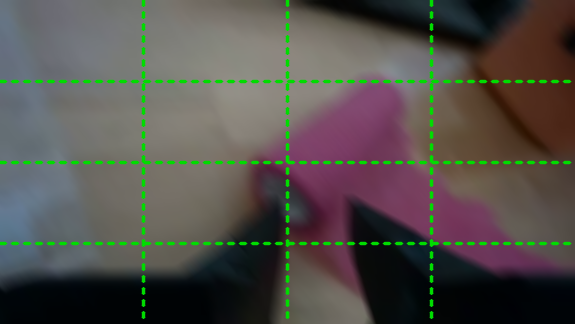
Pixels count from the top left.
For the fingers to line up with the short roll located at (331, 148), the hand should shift 1 centimetre to the right.
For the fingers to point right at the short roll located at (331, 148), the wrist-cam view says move up.
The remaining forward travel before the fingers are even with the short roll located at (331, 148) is 3 centimetres.
